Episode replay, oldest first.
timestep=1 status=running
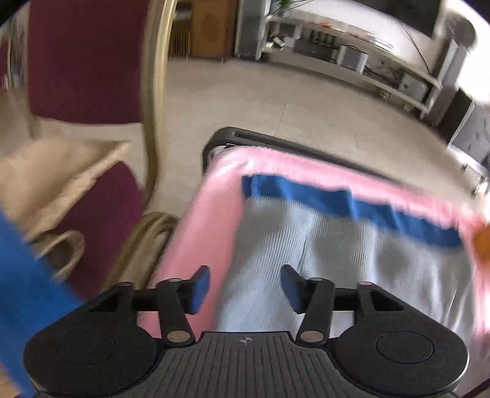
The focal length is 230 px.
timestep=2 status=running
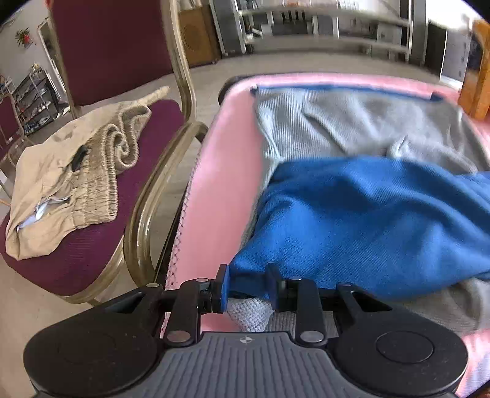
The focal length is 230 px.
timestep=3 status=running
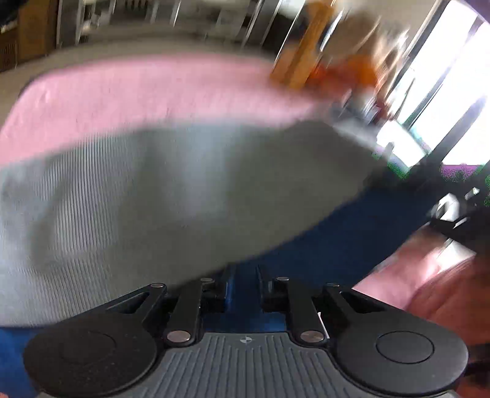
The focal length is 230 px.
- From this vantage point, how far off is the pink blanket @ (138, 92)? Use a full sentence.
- From the look of it, the pink blanket @ (138, 92) is 304 mm from the camera.
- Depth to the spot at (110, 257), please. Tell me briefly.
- The spot at (110, 257) is at a depth of 140 mm.
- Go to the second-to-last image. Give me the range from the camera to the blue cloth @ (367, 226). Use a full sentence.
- The blue cloth @ (367, 226) appears at a camera distance of 171 mm.
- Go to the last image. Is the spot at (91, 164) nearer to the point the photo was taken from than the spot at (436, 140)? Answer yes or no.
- yes
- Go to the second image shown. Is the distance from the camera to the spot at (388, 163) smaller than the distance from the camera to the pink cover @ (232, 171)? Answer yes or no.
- yes
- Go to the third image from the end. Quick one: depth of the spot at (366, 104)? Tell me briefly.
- The spot at (366, 104) sits 1539 mm from the camera.
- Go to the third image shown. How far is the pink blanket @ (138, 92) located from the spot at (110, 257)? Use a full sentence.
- The pink blanket @ (138, 92) and the spot at (110, 257) are 295 mm apart.
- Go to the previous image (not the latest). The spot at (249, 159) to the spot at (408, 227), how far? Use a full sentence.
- Going straight from the spot at (249, 159) to the spot at (408, 227) covers 202 mm.
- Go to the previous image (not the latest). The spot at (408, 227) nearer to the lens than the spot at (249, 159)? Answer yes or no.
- yes
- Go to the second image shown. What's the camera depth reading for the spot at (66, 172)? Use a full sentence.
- The camera is separated from the spot at (66, 172) by 194 mm.
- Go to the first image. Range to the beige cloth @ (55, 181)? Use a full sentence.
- Along the camera's viewing axis, the beige cloth @ (55, 181) is 211 mm out.
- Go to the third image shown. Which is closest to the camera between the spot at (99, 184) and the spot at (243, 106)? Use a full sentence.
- In the depth comparison of the spot at (99, 184) and the spot at (243, 106), the closer one is the spot at (99, 184).
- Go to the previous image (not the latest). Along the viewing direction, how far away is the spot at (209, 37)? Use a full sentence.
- Seen from the camera, the spot at (209, 37) lies at a depth of 1564 mm.
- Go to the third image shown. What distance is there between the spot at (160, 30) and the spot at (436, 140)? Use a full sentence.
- From the spot at (160, 30) to the spot at (436, 140) it is 3180 mm.
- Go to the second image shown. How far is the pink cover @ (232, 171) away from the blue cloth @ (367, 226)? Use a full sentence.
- The pink cover @ (232, 171) and the blue cloth @ (367, 226) sit about 170 mm from each other.
